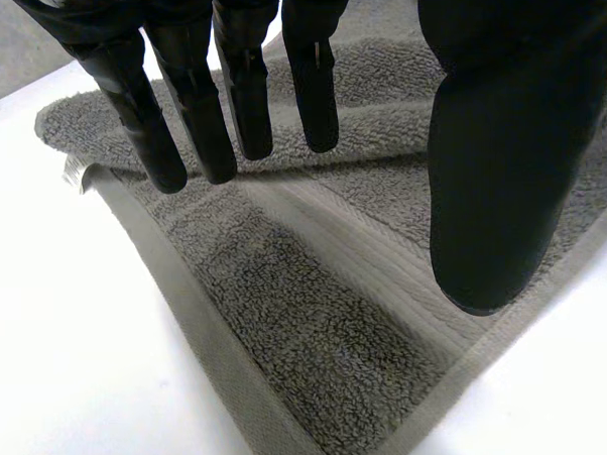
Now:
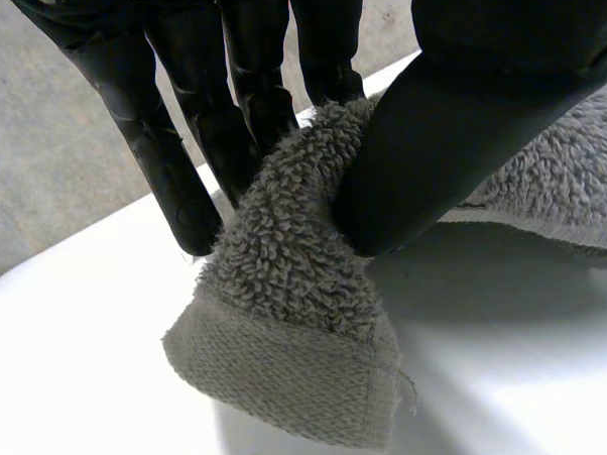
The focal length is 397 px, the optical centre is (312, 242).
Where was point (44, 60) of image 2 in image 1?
out of view
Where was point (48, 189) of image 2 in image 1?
out of view
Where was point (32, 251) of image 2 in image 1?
out of view
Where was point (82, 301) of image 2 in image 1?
out of view
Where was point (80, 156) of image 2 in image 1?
out of view
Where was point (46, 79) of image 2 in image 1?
out of view
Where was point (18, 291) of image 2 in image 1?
out of view
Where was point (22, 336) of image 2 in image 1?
out of view
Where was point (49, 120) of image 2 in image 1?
out of view
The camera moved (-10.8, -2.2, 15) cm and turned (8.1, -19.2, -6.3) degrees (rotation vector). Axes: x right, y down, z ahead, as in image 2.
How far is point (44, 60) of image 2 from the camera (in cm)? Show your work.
In image 1: out of view, so can't triangulate
Estimated depth ≈ 53.2 cm
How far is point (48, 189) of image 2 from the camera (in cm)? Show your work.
In image 1: out of view, so can't triangulate
Estimated depth ≈ 58.5 cm
